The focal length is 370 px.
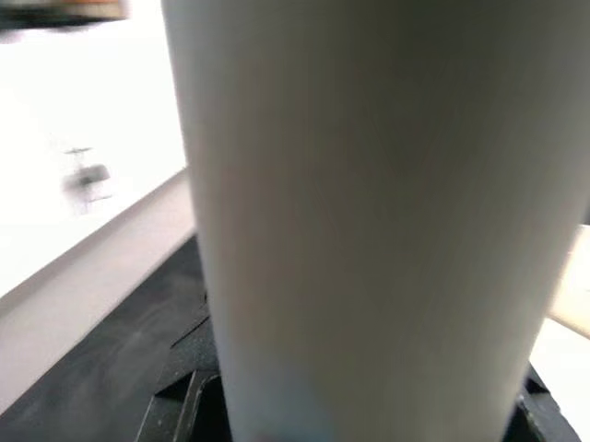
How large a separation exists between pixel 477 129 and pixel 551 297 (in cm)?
3.4

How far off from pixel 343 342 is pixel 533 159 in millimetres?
37

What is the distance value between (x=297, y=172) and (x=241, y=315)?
0.03 m

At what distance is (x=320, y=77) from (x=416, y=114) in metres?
0.01

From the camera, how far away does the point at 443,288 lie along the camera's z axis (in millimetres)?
52

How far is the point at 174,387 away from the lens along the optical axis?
0.216 feet

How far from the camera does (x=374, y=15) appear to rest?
0.04m

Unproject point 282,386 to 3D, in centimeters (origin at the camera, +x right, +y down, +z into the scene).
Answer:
(-0.2, 2.8, 6.0)

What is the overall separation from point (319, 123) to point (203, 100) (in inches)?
0.72

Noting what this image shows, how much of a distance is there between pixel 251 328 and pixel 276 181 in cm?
2.5

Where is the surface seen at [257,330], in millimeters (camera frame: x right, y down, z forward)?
(-6, 19, 60)

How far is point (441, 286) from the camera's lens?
0.05 m

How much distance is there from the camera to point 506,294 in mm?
53

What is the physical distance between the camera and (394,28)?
0.04 m

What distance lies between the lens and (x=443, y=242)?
0.05 metres

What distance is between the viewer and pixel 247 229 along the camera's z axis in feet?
0.18

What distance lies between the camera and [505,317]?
55 millimetres

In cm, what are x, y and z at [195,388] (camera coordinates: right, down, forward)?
(-1.7, 3.0, 6.4)
